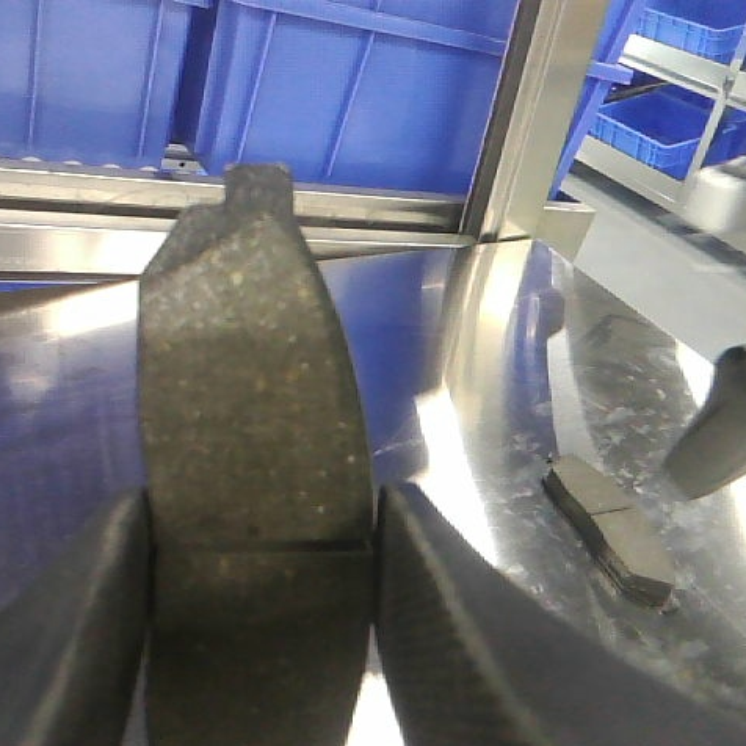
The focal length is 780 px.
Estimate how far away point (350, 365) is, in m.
0.109
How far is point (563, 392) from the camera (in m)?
0.573
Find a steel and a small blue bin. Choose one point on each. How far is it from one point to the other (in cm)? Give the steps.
Steel: pixel (555, 32), depth ≈ 68.0 cm
Small blue bin: pixel (50, 79), depth ≈ 68.6 cm
Gap in the image plane ≈ 44.2 cm
Depth gap = 68.6 − 68.0 = 0.6 cm
Straight-line distance = √(gap in the image plane² + depth gap²) = √(44.2² + 0.6²) = 44.2 cm
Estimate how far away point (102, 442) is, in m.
0.481
